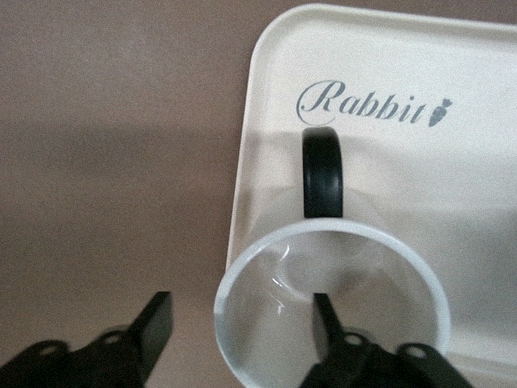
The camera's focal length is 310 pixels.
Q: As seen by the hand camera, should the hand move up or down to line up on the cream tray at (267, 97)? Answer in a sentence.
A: I'd say up.
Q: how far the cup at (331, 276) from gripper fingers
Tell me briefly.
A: About 0.075 m from the cup at (331, 276).
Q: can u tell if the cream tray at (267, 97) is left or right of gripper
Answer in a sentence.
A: The answer is right.
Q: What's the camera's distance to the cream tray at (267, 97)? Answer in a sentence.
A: It's roughly 0.188 m from the lens.
